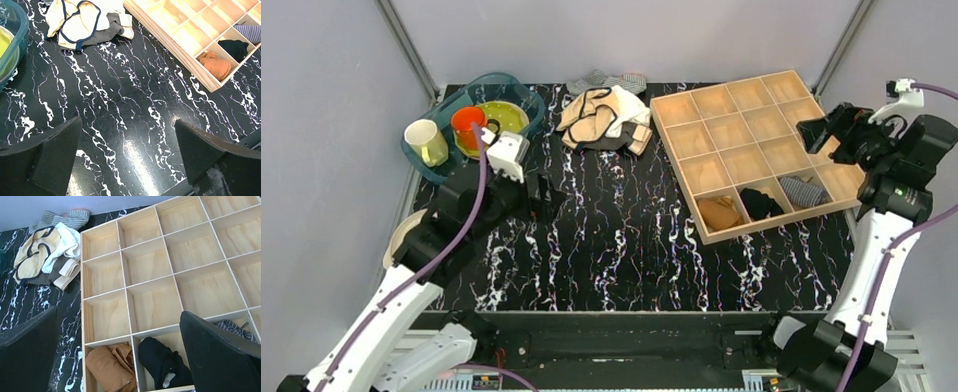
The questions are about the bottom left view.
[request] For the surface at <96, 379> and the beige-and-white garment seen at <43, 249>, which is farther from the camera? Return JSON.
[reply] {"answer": "beige-and-white garment seen at <43, 249>"}
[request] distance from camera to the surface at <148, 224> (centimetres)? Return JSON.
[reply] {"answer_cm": 59.5}
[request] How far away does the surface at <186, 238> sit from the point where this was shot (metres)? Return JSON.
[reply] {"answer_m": 0.524}
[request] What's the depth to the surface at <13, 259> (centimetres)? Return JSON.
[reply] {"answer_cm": 73.7}
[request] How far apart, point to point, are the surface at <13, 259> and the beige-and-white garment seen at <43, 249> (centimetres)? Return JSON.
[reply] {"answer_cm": 17.8}
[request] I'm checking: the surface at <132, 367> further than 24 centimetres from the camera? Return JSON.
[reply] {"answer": true}
